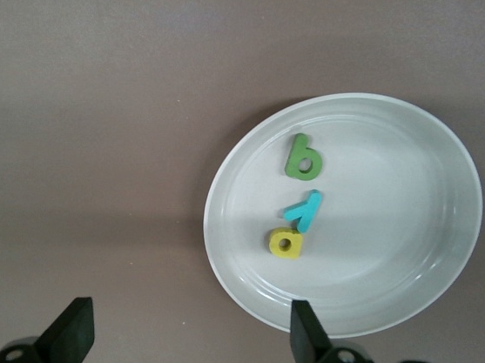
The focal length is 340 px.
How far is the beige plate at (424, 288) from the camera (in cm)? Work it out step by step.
True span ≈ 19.6 cm
Edge pixels: (207, 195), (478, 234)
Span in pixels = √((478 - 207)² + (234 - 195)²) = 274 px
Distance from the camera = focal length × true span / span in pixels = 340 × 19.6 / 274 = 24.3 cm
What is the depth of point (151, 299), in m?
0.311
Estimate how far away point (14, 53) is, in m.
0.248
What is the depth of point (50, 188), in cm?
28.2
